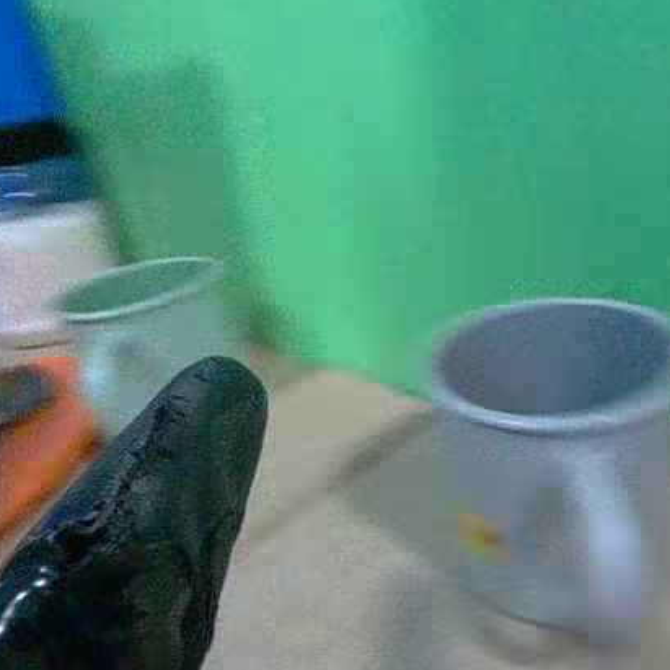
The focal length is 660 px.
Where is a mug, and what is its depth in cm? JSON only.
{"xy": [592, 449], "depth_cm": 17.6}
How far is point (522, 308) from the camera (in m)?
0.26
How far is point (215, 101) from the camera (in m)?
0.40
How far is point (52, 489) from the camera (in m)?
0.34
